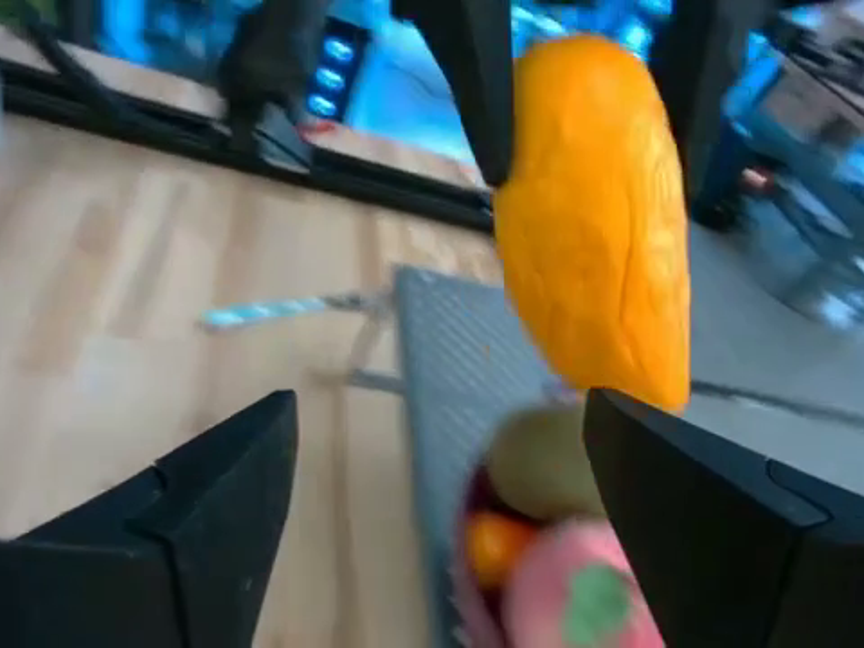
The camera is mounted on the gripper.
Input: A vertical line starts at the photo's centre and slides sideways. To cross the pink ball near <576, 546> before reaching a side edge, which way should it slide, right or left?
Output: right
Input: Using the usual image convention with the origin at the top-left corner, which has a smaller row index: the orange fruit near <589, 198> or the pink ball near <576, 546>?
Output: the orange fruit
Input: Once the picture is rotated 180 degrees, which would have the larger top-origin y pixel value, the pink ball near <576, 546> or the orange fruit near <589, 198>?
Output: the orange fruit
